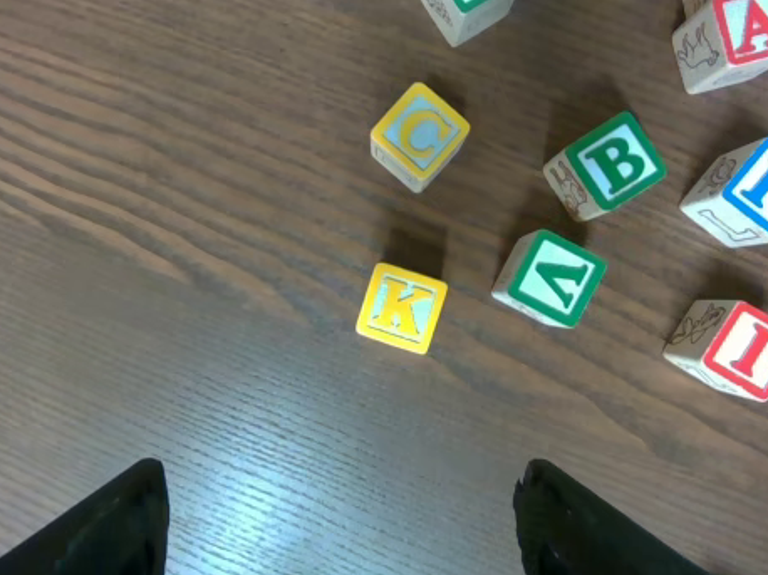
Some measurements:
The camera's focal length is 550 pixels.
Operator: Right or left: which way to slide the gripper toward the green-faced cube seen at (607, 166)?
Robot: right
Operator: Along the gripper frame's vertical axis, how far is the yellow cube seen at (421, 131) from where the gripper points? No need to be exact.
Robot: 4cm up
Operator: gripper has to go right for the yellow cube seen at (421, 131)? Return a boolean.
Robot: true
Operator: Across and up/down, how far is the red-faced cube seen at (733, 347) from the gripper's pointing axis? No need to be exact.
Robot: 15cm to the right, 4cm down
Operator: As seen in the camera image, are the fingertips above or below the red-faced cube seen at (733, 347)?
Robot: below
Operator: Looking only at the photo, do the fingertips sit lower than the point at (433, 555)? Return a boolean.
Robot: false
